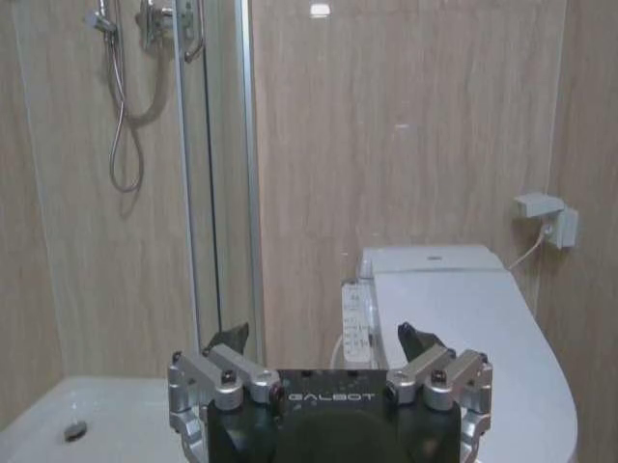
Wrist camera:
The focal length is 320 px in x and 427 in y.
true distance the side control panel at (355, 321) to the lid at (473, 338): 26.8 cm.
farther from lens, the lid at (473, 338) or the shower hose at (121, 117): The shower hose.
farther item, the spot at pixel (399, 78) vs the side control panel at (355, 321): The spot at pixel (399, 78).
